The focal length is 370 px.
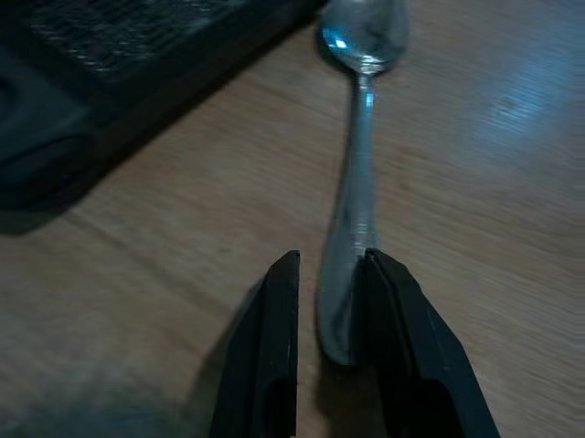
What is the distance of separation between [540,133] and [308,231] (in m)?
0.104

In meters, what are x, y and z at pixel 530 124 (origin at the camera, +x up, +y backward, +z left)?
(0.036, -0.147, -0.096)

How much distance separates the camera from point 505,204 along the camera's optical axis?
4.98 inches

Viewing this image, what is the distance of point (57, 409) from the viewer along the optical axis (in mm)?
90

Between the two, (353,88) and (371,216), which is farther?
(353,88)

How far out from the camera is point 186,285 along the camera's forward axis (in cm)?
10.7

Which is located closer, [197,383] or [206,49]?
[197,383]

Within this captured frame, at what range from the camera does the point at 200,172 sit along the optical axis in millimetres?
126

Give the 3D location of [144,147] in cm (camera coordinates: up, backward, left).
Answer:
(2.3, -12.8, 5.1)

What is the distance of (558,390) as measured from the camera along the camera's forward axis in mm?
98

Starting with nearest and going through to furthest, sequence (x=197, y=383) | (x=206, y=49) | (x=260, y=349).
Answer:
(x=260, y=349) → (x=197, y=383) → (x=206, y=49)

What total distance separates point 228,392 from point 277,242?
57 millimetres

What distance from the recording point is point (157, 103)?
0.401 ft

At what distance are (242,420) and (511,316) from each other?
0.087 metres

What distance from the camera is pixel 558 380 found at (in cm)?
9.9

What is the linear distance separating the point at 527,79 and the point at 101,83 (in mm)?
170

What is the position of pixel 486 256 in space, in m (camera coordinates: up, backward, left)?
(-0.014, -0.116, -0.062)

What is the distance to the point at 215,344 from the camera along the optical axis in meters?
0.100

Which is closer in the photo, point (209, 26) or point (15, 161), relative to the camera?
point (15, 161)

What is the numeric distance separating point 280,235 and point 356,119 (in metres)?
0.056

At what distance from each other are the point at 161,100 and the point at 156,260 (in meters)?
0.054

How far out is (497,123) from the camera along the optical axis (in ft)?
0.476

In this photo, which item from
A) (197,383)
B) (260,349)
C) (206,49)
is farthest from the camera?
(206,49)
